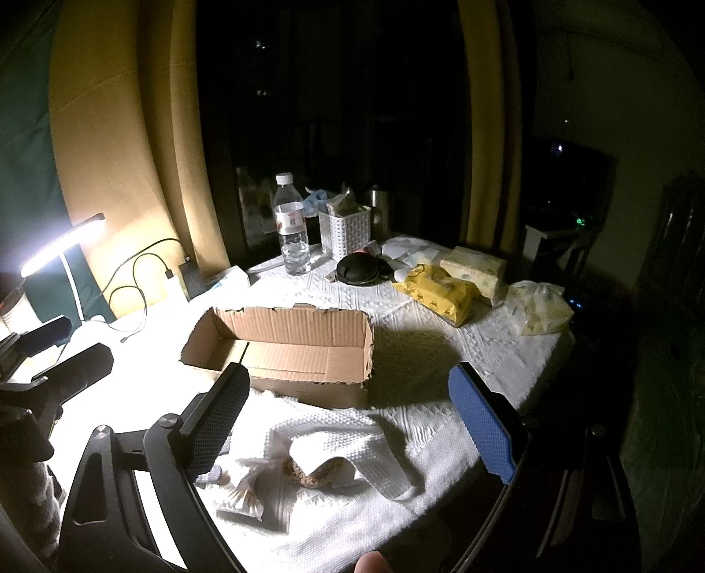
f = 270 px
The depth of point (323, 125) is 599 millimetres.
Along the optical axis, point (367, 407) lies beyond point (298, 493) by 100 millimetres.
The scene depth at point (248, 164) is 559 millimetres.
Measured point to point, point (390, 378) and point (367, 407) are 58 millimetres apart.
In camera coordinates, point (390, 378) has a depth of 370 millimetres.
In this image, the depth of point (372, 428) is roughly 281 millimetres.
The distance separating point (372, 428) and point (257, 317) is roughly 241 millimetres.
The z-distance from the camera to point (257, 317) is 407 millimetres.
